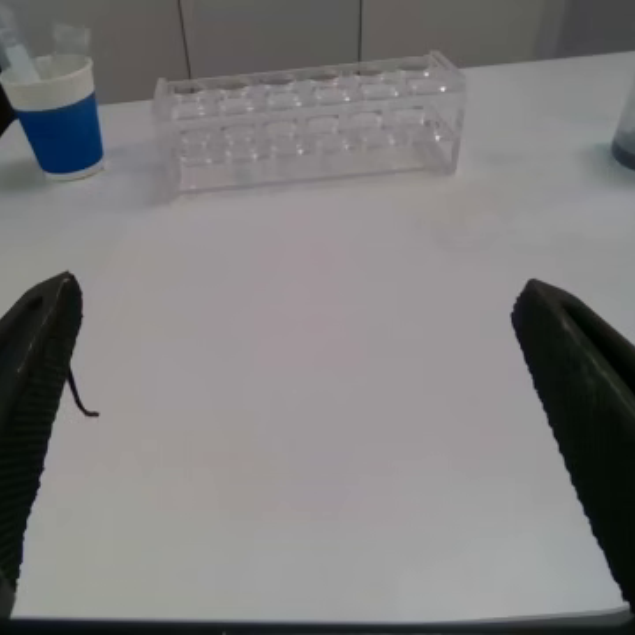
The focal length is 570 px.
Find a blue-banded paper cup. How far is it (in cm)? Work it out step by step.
Position in the image: (52, 103)
Edges: (43, 59), (59, 179)
Span in pixels = sqrt((59 - 43)^2 + (179 - 59)^2) = 121 px
Real span ≈ 10.0 cm
Distance = focal length * real span / span in pixels = 570 * 10.0 / 121 = 47.1 cm
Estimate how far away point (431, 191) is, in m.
0.444
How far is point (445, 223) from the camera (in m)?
0.407
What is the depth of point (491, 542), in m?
0.228
